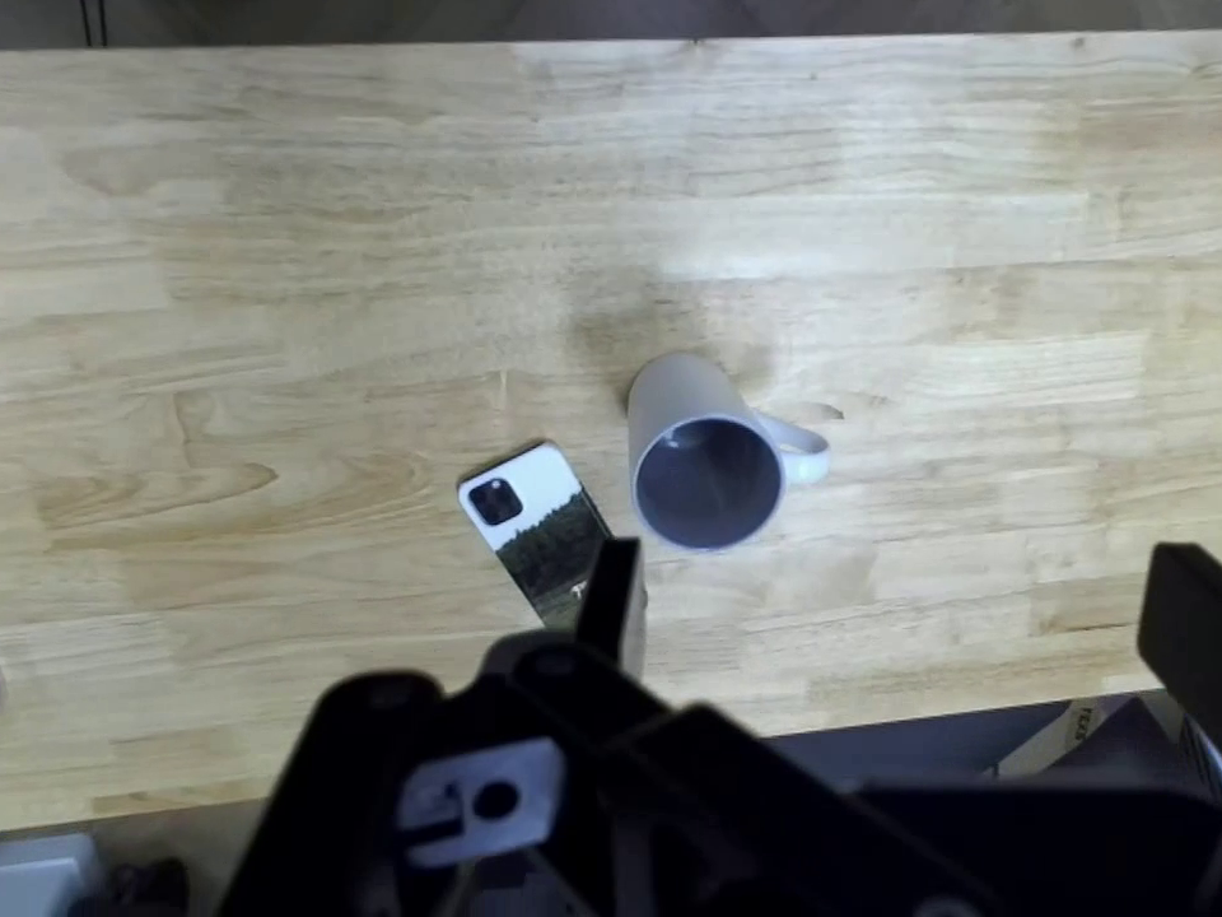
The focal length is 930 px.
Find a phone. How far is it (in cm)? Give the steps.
Location: (541, 516)
Opposite edges: (500, 561), (593, 503)
Size in the image = √((593 − 500)² + (561 − 503)²) = 110 px
Real size ≈ 7.5 cm
Distance = focal length × real size / size in the image = 930 × 7.5 / 110 = 63.4 cm
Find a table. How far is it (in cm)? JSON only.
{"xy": [1050, 320], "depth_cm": 63.4}
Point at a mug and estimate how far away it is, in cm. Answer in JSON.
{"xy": [684, 398], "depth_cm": 51.7}
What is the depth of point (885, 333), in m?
0.62
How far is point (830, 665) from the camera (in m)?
0.73
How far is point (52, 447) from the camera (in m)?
0.56
